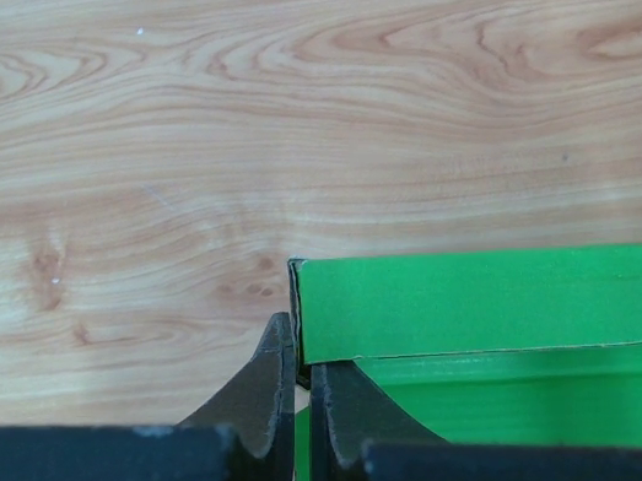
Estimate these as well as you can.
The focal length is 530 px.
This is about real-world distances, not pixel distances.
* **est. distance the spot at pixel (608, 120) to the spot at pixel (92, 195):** 21.1 centimetres
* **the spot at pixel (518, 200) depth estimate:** 20.5 centimetres
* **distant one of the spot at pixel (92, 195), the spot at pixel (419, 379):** the spot at pixel (92, 195)
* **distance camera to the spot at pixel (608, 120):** 21.1 centimetres
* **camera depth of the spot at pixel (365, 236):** 20.6 centimetres
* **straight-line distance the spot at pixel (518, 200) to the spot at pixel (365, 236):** 6.0 centimetres
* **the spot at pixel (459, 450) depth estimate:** 3.2 centimetres
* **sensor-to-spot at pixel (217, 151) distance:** 22.3 centimetres
